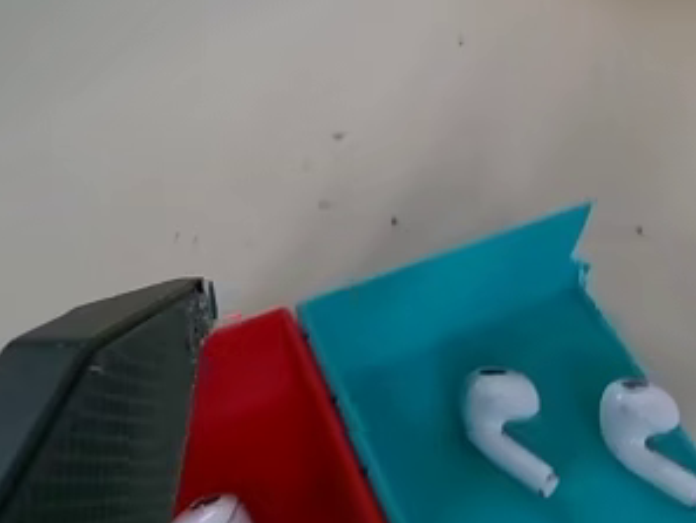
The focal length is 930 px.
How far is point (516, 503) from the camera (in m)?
0.200
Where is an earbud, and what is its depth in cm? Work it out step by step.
Location: (636, 409)
Endpoints: (623, 377), (669, 495)
Size in the image = sqrt((669 - 623)^2 + (495 - 377)^2) = 127 px
True size ≈ 2.7 cm
Distance from the camera = focal length * true size / size in the image = 930 * 2.7 / 127 = 19.8 cm
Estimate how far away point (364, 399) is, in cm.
21.2
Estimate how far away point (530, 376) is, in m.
0.219
